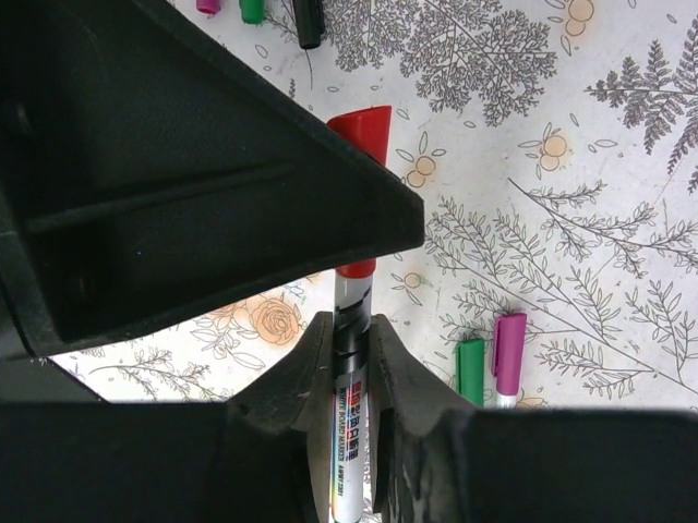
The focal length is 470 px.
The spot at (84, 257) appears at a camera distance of 9 centimeters.
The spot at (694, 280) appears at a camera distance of 21 centimeters.
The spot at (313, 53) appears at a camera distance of 24 centimeters.
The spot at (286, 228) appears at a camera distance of 10 centimeters.
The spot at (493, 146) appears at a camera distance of 23 centimeters.
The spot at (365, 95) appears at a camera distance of 24 centimeters.
